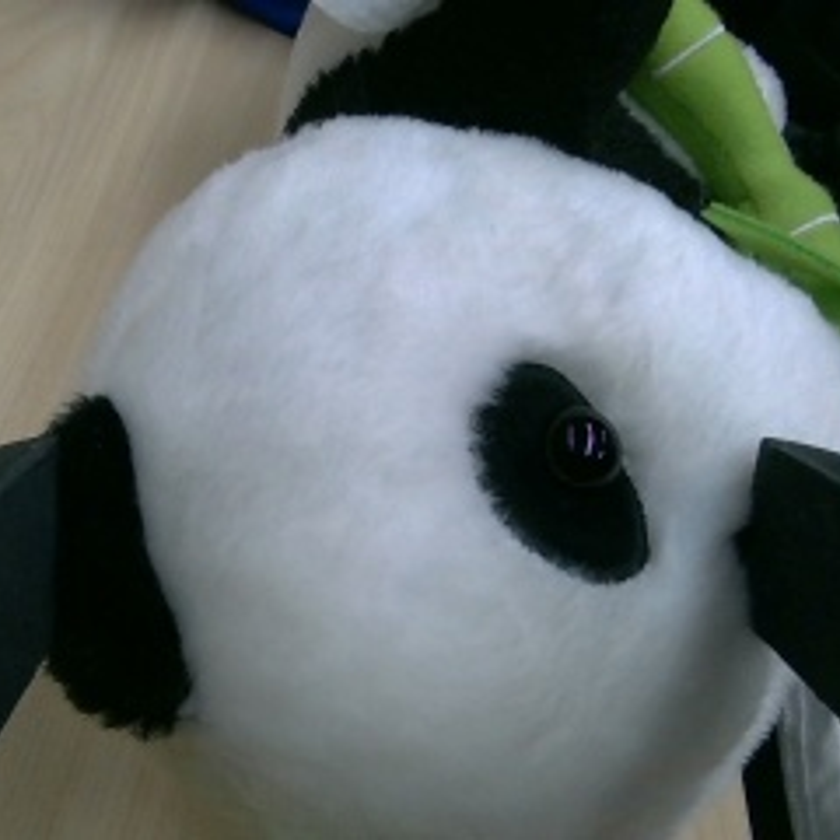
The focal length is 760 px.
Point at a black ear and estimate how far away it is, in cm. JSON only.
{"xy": [117, 663], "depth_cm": 9.1}
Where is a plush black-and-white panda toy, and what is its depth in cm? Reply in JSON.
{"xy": [453, 369], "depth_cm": 8.8}
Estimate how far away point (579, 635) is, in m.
0.088
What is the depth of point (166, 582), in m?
0.088
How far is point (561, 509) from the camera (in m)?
0.083
